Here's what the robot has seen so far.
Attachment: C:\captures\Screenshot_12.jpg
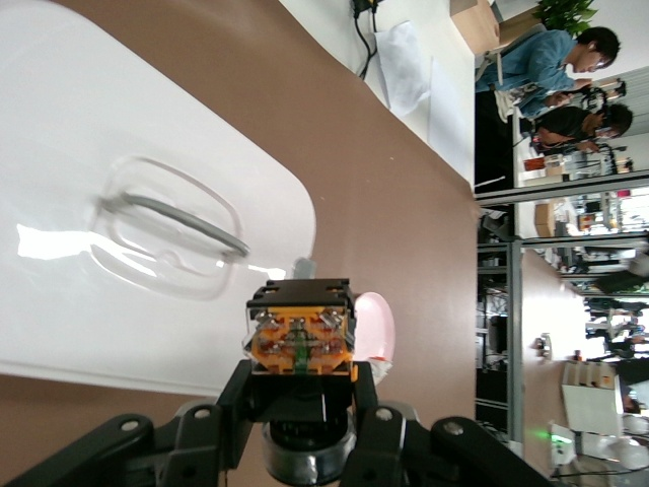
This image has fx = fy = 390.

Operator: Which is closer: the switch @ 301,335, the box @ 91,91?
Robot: The switch
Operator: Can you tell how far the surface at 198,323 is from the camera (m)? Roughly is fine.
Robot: Approx. 0.32 meters
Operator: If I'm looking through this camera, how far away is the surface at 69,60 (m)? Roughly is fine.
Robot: Approx. 0.26 meters
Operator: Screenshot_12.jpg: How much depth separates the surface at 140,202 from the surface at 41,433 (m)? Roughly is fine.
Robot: Approx. 0.09 meters
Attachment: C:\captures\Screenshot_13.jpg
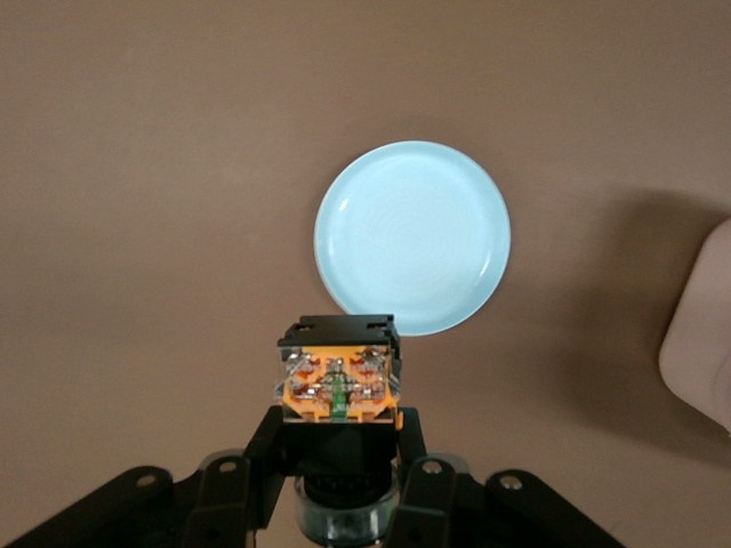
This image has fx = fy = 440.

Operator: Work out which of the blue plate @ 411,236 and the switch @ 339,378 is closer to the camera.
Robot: The switch
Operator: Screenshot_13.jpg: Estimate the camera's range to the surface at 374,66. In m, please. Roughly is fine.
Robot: Approx. 0.42 meters
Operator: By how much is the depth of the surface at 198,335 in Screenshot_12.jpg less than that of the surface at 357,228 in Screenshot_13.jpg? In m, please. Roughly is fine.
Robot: 0.11 meters
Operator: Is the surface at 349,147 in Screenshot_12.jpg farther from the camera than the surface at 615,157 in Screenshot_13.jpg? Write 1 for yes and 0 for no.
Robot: 1
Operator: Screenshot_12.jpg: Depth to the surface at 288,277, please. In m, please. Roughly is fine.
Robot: Approx. 0.41 meters
